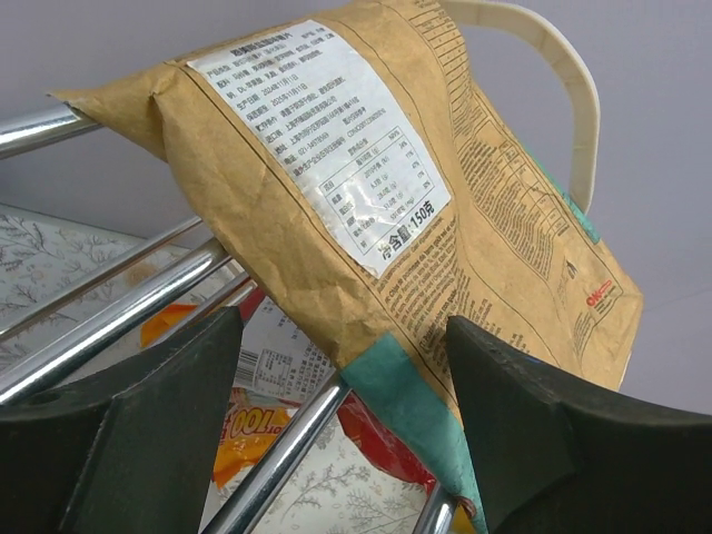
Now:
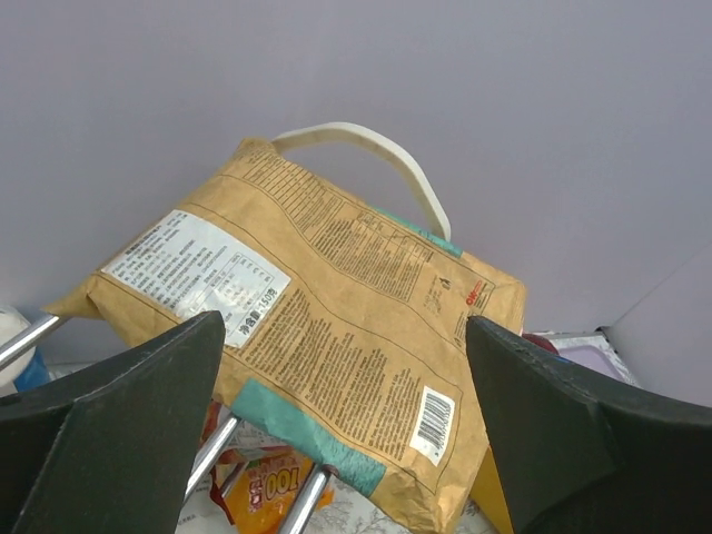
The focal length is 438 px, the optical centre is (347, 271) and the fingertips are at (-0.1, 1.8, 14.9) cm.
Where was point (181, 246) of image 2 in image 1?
[324, 80]
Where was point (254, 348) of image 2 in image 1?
[394, 285]
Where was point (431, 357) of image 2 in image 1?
[565, 364]
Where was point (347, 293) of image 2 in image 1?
[487, 243]
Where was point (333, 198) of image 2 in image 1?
[478, 108]
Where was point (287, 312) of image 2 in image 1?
[441, 245]
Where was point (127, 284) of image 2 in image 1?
[230, 104]
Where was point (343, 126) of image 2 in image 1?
[528, 12]
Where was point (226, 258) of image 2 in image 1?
[382, 129]
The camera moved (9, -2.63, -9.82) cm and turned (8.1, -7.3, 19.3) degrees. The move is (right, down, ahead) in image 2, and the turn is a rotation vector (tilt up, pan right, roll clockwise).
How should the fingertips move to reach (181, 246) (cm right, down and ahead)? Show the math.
In image 1: (324, 80)
Lens distortion: small
With the camera's turn undone = (324, 80) rotated by (-8.1, 7.3, -19.3) degrees = (330, 158)
Disparity in x = 330 − 181 = 149 px
Pixels from centre = 330 − 347 = -17 px
Depth = (focal length × move right − pixels from centre × move ahead) / disparity = (438 × 9 − (-17) × (-9.82)) / 149 = (3942 − 166.94) / 149 = 3775.06 / 149 = 25.3 cm
Right of the camera = (x − centre x) × depth / focal length = (181 − 347) × 25.3 / 438 = -9.6 cm
Down from the camera = (y − centre y) × depth / focal length = (246 − 271) × 25.3 / 438 = -1.4 cm
From the fingertips = (right, down, depth) − fingertips = (-9.6, -1.4, 25.3) − (-0.1, 1.8, 14.9) = (-9.5, -3.2, 10.4) cm
Between the fingers? no
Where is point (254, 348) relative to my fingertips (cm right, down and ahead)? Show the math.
In image 1: (394, 285)
Lens distortion: small
With the camera's turn undone = (394, 285) rotated by (-8.1, 7.3, -19.3) degrees = (464, 321)
Disparity in x = 464 − 254 = 210 px
Pixels from centre = 464 − 347 = 117 px
Depth = (focal length × move right − pixels from centre × move ahead) / disparity = (438 × 9 − 117 × (-9.82)) / 210 = (3942 − (-1148.94)) / 210 = 5090.94 / 210 = 24.2 cm
Right of the camera = (x − centre x) × depth / focal length = (254 − 347) × 24.2 / 438 = -5.1 cm
Down from the camera = (y − centre y) × depth / focal length = (348 − 271) × 24.2 / 438 = 4.3 cm
From the fingertips = (right, down, depth) − fingertips = (-5.1, 4.3, 24.2) − (-0.1, 1.8, 14.9) = (-5.0, 2.5, 9.3) cm
Between the fingers? no
